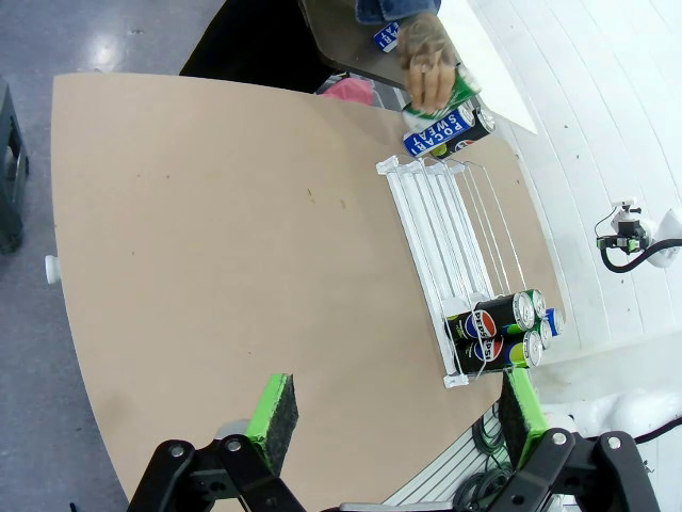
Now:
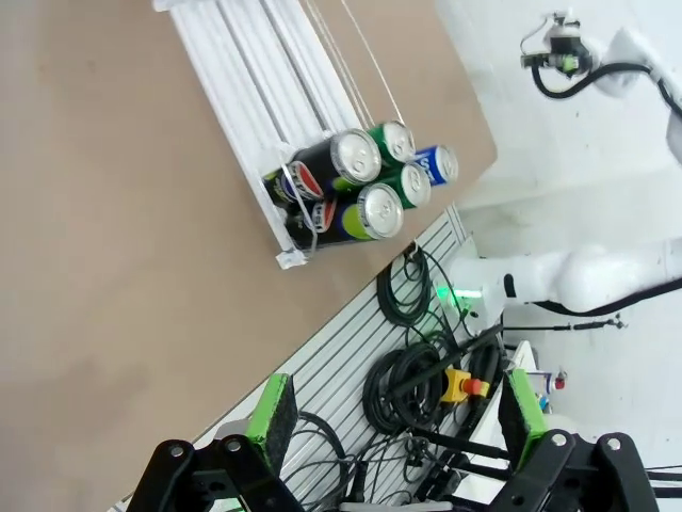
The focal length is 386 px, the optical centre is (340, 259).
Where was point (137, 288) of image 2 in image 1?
[364, 382]
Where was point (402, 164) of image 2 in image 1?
[540, 319]
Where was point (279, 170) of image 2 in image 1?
[464, 314]
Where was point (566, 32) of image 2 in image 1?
[630, 217]
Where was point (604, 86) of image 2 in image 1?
[655, 259]
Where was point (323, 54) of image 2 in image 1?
[472, 230]
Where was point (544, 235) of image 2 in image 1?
[583, 392]
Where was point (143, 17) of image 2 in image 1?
[373, 176]
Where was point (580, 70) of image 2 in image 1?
[638, 248]
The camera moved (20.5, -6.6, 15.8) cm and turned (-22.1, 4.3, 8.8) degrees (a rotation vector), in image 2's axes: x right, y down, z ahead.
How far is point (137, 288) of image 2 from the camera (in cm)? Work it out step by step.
In image 1: (364, 382)
Lens distortion: too large to triangulate
Depth: about 34.8 cm
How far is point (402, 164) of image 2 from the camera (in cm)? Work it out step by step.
In image 1: (540, 319)
Lens distortion: too large to triangulate
Depth: about 40.9 cm
